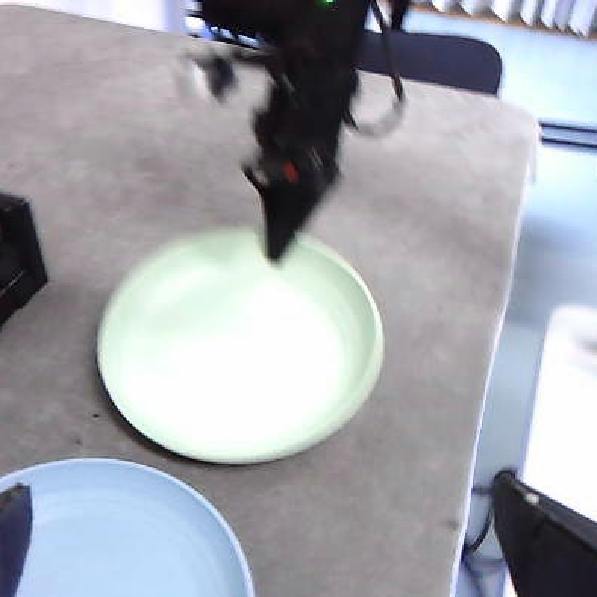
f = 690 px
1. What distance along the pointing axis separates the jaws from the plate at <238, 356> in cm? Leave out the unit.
37.7
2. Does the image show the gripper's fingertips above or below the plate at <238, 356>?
below
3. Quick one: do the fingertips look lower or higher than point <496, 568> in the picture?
higher
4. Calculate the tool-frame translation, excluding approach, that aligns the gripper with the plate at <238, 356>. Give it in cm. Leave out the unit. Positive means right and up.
(-2.0, -10.6)
